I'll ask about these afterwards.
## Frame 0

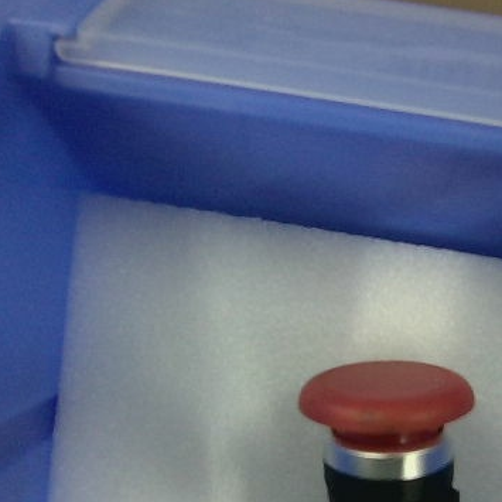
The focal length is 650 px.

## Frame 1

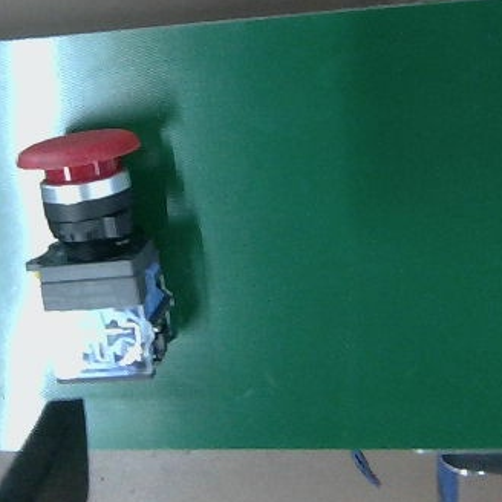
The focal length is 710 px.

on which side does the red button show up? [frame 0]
right
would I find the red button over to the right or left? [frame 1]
left
